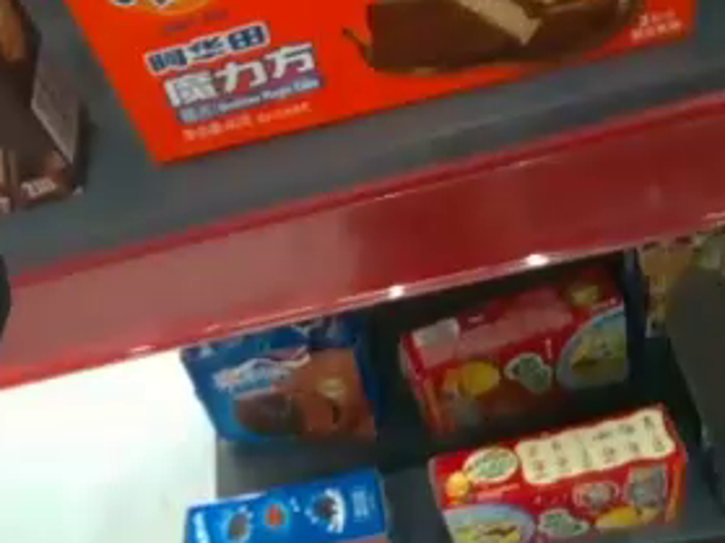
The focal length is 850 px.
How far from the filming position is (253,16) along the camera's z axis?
0.801 ft

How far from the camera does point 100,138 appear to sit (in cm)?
30.3

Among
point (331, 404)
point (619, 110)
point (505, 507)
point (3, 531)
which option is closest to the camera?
point (619, 110)

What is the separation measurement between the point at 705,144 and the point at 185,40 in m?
0.154

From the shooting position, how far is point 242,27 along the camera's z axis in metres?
0.247

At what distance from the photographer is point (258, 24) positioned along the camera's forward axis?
0.810 ft

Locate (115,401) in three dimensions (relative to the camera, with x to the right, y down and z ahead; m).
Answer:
(-0.428, 0.224, 1.417)

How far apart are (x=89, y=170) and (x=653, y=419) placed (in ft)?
1.280

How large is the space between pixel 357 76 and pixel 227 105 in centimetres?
4.1

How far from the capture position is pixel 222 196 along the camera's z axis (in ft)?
0.904

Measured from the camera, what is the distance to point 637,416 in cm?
54.3

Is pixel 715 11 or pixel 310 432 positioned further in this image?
pixel 310 432

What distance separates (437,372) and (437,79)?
36.0cm

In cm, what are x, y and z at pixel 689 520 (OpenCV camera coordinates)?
(21.6, 16.7, 57.7)

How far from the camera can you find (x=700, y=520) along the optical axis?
0.576 metres

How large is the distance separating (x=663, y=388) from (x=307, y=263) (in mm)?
439

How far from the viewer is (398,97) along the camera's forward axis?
274 mm

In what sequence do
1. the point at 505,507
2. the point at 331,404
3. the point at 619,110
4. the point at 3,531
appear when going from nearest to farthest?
the point at 619,110
the point at 505,507
the point at 331,404
the point at 3,531

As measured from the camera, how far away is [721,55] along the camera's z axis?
10.39 inches

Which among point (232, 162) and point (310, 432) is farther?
point (310, 432)

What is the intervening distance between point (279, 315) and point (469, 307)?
349 millimetres

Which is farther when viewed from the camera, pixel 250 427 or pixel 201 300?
pixel 250 427

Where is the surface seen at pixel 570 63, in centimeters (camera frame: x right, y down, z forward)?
(6.2, -6.3, 27.3)
